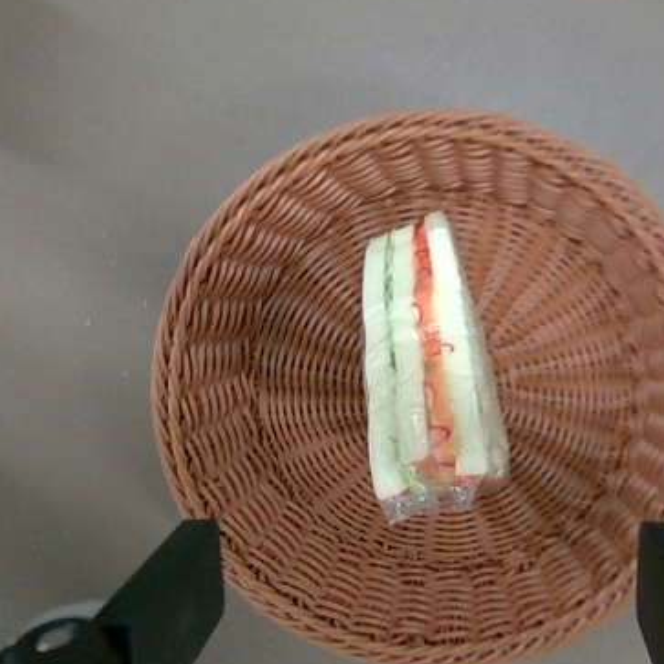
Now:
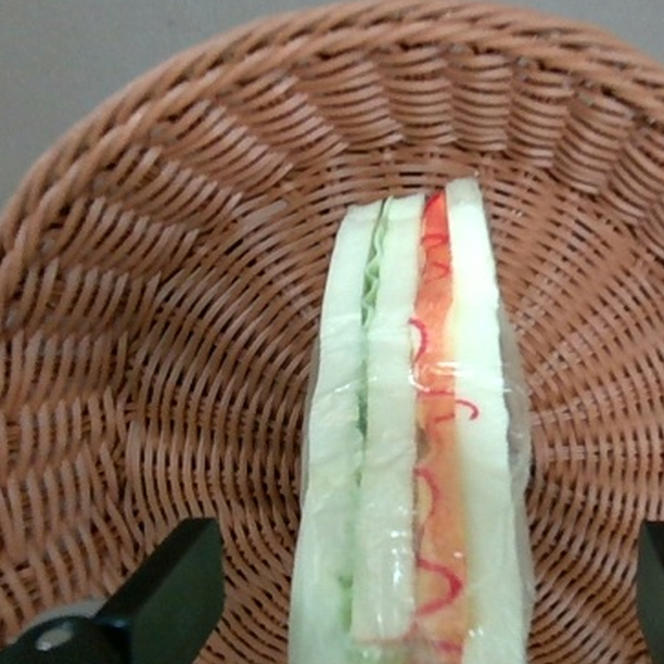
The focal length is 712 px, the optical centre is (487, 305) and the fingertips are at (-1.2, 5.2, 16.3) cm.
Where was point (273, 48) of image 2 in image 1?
[311, 158]
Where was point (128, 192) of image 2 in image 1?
[240, 254]
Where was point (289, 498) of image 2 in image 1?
[362, 423]
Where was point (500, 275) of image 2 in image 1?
[467, 266]
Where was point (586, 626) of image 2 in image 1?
[561, 479]
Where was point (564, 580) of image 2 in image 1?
[541, 451]
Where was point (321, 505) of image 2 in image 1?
[377, 406]
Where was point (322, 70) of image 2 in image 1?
[340, 164]
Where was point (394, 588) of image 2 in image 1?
[416, 436]
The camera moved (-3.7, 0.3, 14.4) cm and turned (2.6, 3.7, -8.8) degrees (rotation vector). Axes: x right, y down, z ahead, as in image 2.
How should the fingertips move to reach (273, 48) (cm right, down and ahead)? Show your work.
Same point in image 1: (311, 158)
Lens distortion: small
With the camera's turn undone = (311, 158) rotated by (-2.6, -3.7, 8.8) degrees = (286, 160)
Disparity in y = 160 - 48 = 112 px
Pixels from centre = 160 - 305 = -145 px
Depth = (focal length * move down - pixels from centre * move ahead) / disparity = (712 * 0.3 - (-145) * 14.4) / 112 = (213.6 - (-2088)) / 112 = 2301.6 / 112 = 20.6 cm
Right of the camera = (x - centre x) * depth / focal length = (273 - 487) * 20.6 / 712 = -6.2 cm
Down from the camera = (y - centre y) * depth / focal length = (48 - 305) * 20.6 / 712 = -7.4 cm
From the fingertips = (right, down, depth) - fingertips = (-6.2, -7.4, 20.6) - (-1.2, 5.2, 16.3) = (-5.0, -12.6, 4.3) cm
Would the fingertips close on that exact spot? no
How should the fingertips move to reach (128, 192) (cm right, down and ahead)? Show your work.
Same point in image 1: (240, 254)
Lens distortion: small
With the camera's turn undone = (240, 254) rotated by (-2.6, -3.7, 8.8) degrees = (197, 244)
Disparity in x = 197 - 128 = 69 px
Pixels from centre = 197 - 487 = -290 px
Depth = (focal length * move right - pixels from centre * move ahead) / disparity = (712 * (-3.7) - (-290) * 14.4) / 69 = (-2634.4 - (-4176)) / 69 = 1541.6 / 69 = 22.3 cm
Right of the camera = (x - centre x) * depth / focal length = (128 - 487) * 22.3 / 712 = -11.2 cm
Down from the camera = (y - centre y) * depth / focal length = (192 - 305) * 22.3 / 712 = -3.5 cm
From the fingertips = (right, down, depth) - fingertips = (-11.2, -3.5, 22.3) - (-1.2, 5.2, 16.3) = (-10.0, -8.7, 6.0) cm
Would the fingertips close on that exact spot? no
